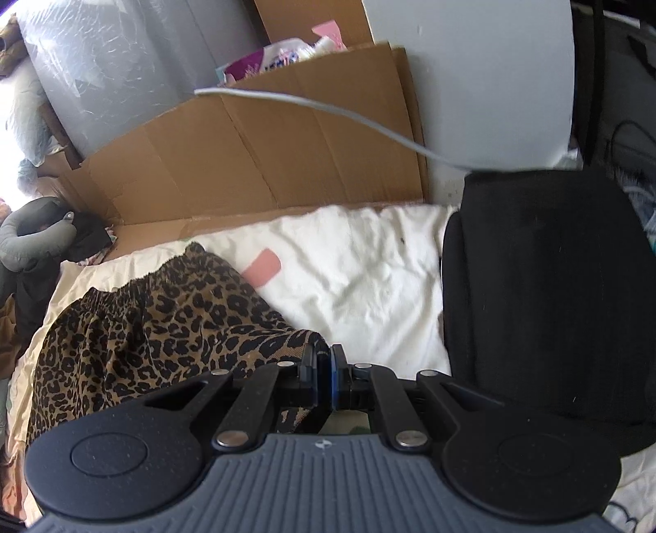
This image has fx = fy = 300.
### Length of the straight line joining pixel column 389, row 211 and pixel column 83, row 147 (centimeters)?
74.2 cm

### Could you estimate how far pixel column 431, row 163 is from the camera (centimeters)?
Around 34.5 cm.

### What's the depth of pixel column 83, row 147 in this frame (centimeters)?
52.8 cm from the camera.

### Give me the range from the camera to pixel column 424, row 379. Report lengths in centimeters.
It's about 8.4 cm away.

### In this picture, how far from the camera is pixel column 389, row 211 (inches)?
Close to 14.4 in.

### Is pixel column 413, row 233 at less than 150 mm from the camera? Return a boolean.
False

